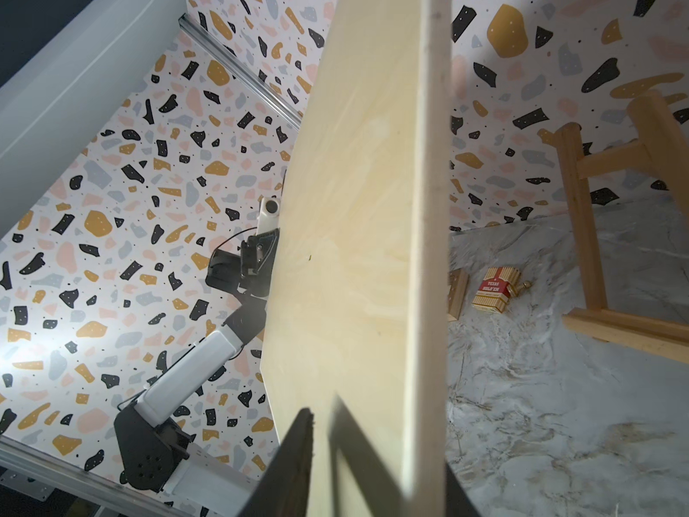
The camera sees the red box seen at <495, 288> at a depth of 57.2 cm.
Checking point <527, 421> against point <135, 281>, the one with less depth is point <527, 421>.
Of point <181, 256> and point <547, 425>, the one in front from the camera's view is point <547, 425>.
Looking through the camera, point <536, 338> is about 46.3 cm away.
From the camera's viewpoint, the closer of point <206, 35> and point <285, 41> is point <285, 41>.
